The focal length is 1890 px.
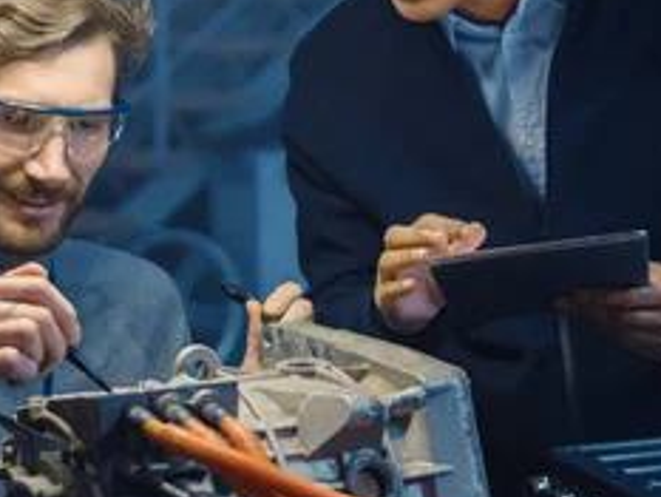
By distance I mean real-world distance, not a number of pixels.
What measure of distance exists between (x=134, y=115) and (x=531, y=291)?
347cm

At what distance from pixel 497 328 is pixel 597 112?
290 mm

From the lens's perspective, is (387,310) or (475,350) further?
(475,350)

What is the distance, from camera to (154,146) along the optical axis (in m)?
4.94

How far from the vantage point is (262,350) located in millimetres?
1743

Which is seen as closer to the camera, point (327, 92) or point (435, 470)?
point (435, 470)

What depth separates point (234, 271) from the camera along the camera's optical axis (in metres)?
4.98

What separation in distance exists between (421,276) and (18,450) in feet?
1.73

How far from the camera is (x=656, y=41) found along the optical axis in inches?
87.6

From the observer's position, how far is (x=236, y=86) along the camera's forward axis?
195 inches

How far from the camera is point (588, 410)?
2.22 meters

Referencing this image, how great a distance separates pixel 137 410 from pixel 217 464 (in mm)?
79

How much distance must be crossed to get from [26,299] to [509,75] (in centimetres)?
103

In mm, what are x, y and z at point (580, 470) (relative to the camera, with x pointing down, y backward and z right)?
(187, -1588, 211)

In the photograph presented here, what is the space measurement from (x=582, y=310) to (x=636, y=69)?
1.69 feet

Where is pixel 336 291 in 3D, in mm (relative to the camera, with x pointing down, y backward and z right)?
(50, -2234, 7)

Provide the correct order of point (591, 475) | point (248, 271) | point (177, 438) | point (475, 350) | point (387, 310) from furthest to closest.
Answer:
point (248, 271)
point (475, 350)
point (387, 310)
point (591, 475)
point (177, 438)

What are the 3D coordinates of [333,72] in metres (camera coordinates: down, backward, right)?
(-0.22, -2.32, 0.00)

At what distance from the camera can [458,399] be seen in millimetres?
1409

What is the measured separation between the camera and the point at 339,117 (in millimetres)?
2295

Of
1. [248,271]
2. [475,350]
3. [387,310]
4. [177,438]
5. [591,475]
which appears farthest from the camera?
[248,271]

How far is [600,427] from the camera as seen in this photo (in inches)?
87.4
